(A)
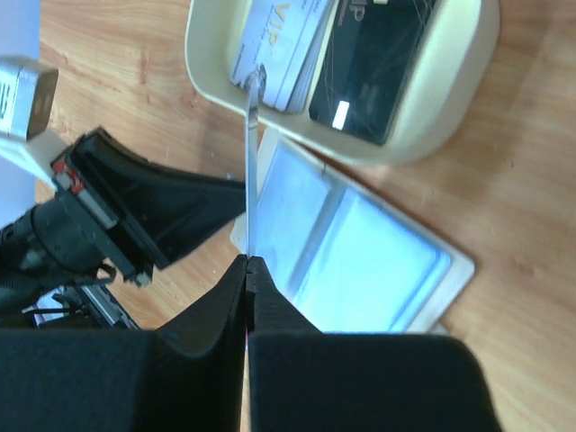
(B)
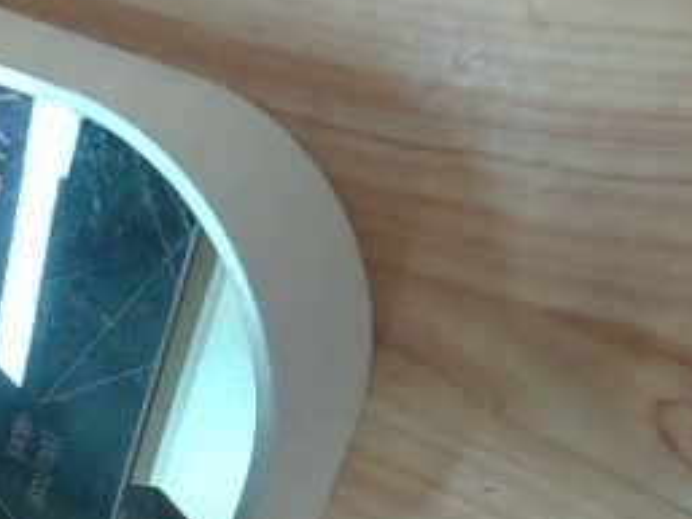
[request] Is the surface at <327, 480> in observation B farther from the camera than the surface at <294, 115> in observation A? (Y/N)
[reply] N
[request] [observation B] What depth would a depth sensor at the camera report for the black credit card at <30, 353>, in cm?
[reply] 18.7
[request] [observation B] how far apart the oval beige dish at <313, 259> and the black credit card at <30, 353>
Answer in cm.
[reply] 5.9
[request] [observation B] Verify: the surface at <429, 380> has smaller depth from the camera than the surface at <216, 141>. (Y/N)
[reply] N
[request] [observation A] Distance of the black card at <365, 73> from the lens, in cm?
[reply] 21.8
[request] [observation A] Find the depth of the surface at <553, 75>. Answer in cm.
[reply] 17.2
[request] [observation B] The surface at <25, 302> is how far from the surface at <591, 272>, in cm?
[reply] 8.6
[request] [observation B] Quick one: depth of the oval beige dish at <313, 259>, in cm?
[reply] 15.5
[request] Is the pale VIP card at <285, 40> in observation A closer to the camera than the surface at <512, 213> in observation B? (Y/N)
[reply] N
